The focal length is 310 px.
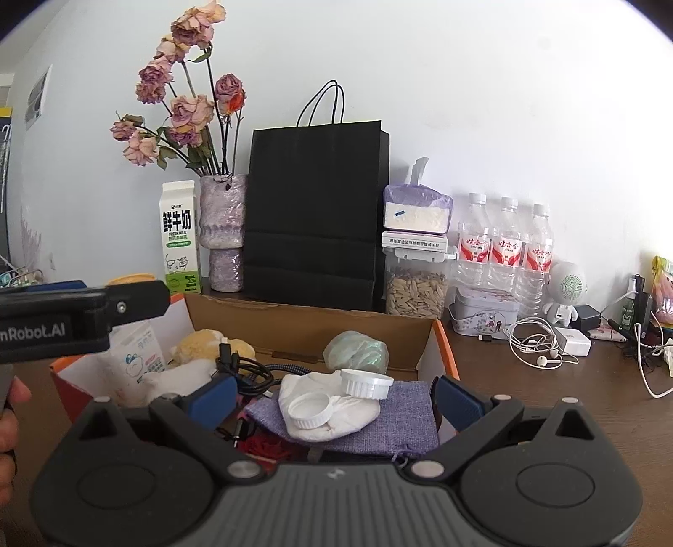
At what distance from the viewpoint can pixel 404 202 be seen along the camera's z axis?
0.439 metres

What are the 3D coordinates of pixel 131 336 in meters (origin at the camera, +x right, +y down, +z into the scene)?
(-0.178, 0.028, 0.228)

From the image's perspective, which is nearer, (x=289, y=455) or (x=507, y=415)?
(x=507, y=415)

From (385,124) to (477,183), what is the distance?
0.677 ft

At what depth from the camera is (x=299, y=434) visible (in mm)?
183

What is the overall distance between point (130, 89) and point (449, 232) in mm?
1047

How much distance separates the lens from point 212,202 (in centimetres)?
54.8

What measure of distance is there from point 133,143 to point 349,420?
1.970ft

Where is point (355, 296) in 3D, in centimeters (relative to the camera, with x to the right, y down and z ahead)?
(3.1, -1.2, 52.5)

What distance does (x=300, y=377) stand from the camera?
27.8 centimetres

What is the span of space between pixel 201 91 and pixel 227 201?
370 millimetres

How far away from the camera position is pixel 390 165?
0.547 metres

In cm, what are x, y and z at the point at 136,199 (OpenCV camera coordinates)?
(-60.6, -31.7, 76.9)

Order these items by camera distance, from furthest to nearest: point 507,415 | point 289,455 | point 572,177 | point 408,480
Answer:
point 572,177
point 289,455
point 507,415
point 408,480

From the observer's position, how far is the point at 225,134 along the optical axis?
18.93 inches

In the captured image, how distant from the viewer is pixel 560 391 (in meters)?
0.305

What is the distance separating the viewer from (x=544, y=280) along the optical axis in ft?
1.574

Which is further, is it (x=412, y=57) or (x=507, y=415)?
(x=412, y=57)

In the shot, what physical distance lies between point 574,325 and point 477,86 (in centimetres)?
49.6

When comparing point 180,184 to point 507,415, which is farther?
point 180,184

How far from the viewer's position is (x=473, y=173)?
503 mm

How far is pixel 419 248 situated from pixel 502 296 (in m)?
0.165

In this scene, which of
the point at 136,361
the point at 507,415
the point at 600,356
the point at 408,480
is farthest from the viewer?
the point at 600,356
